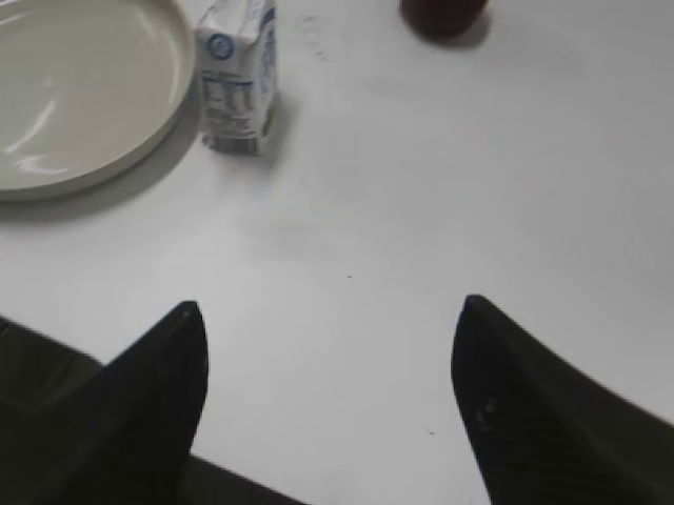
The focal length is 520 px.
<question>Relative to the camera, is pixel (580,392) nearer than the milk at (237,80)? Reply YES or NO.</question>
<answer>YES</answer>
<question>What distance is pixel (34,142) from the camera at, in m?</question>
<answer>0.338</answer>
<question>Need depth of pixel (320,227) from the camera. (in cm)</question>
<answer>32.8</answer>
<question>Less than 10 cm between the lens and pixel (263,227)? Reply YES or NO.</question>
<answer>NO</answer>
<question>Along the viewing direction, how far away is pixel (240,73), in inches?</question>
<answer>11.2</answer>
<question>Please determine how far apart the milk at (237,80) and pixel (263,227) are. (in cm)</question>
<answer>9.0</answer>
